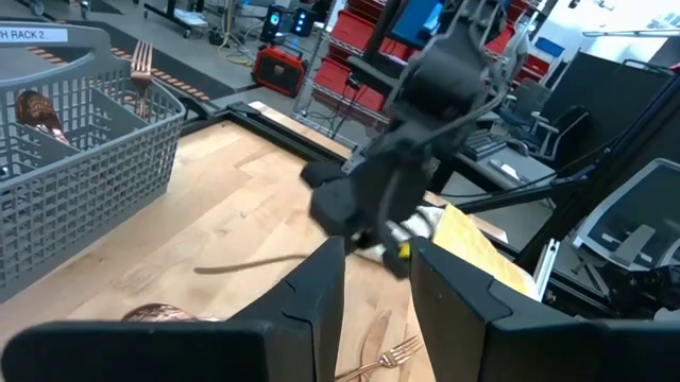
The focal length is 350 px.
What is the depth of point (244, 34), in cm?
476.3
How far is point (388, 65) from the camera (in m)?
1.277
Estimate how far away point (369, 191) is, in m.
0.300
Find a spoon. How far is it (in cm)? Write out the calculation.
Position in the image: (34, 109)
Edges: (38, 128), (49, 101)
Apparent size = sqrt((49 - 38)**2 + (128 - 101)**2) = 29 px
Actual size ~ 3.0 cm
Distance from the camera = focal length * actual size / apparent size = 350 * 3.0 / 29 = 36.2 cm
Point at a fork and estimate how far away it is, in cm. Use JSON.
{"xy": [142, 65], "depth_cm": 44.1}
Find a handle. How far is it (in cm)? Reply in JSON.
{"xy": [255, 263], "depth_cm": 46.9}
